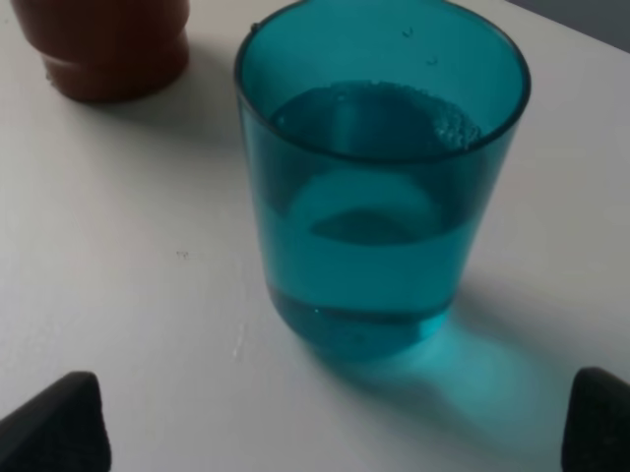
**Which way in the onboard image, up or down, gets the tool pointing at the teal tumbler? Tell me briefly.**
Needs to go up.

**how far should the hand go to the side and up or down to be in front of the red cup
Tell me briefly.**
Translate 9.0 centimeters to the left and 4.7 centimeters up.

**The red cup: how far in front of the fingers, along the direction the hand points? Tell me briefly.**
Roughly 18.5 centimeters.

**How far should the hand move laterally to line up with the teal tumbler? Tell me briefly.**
Should be 0.9 centimeters to the right.

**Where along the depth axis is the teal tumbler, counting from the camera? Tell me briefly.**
Close to 14.7 centimeters.

